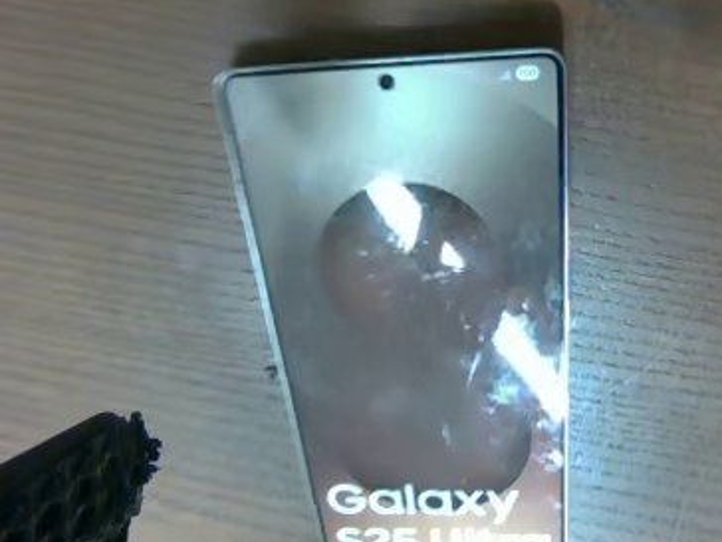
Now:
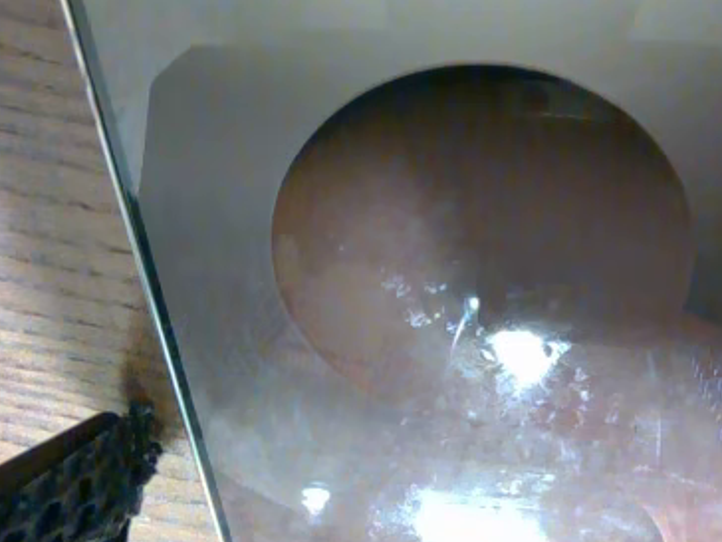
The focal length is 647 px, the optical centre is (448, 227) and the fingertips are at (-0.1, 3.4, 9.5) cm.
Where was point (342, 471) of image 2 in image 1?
[357, 379]
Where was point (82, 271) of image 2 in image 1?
[233, 282]
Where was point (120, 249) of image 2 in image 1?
[248, 270]
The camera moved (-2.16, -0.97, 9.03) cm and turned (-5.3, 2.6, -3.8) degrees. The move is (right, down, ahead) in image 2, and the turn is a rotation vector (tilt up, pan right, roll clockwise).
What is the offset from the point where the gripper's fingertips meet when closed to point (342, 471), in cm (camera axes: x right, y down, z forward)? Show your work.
In image 1: (357, 379)
Lens distortion: small
With the camera's turn undone = (357, 379) rotated by (5.3, -2.6, 3.8) degrees = (321, 311)
Shift in y = 311 − 471 = -160 px
Pixels from centre = 311 − 227 = 84 px
Depth = (focal length × move down − pixels from centre × move ahead) ÷ shift = (647 × (-0.97) − 84 × 9.03) ÷ (-160) = (-627.59 − 758.52) ÷ (-160) = -1386.11 ÷ (-160) = 8.7 cm
Right of the camera = (x − centre x) × depth ÷ focal length = (342 − 448) × 8.7 ÷ 647 = -1.4 cm
Down from the camera = (y − centre y) × depth ÷ focal length = (471 − 227) × 8.7 ÷ 647 = 3.3 cm
From the fingertips = (right, down, depth) − fingertips = (-1.4, 3.3, 8.7) − (-0.1, 3.4, 9.5) = (-1.3, -0.1, -0.8) cm
Would closing now pinch that exact spot? yes
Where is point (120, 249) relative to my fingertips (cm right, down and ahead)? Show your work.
In image 1: (248, 270)
Lens distortion: small
With the camera's turn undone = (248, 270) rotated by (5.3, -2.6, 3.8) degrees = (215, 196)
Shift in x = 215 − 120 = 95 px
Pixels from centre = 215 − 448 = -233 px
Depth = (focal length × move right − pixels from centre × move ahead) ÷ shift = (647 × (-2.16) − (-233) × 9.03) ÷ 95 = (-1397.52 − (-2103.99)) ÷ 95 = 706.47 ÷ 95 = 7.4 cm
Right of the camera = (x − centre x) × depth ÷ focal length = (120 − 448) × 7.4 ÷ 647 = -3.8 cm
Down from the camera = (y − centre y) × depth ÷ focal length = (249 − 227) × 7.4 ÷ 647 = 0.3 cm
From the fingertips = (right, down, depth) − fingertips = (-3.8, 0.3, 7.4) − (-0.1, 3.4, 9.5) = (-3.7, -3.1, -2.1) cm
Would closing now pinch that exact spot? no
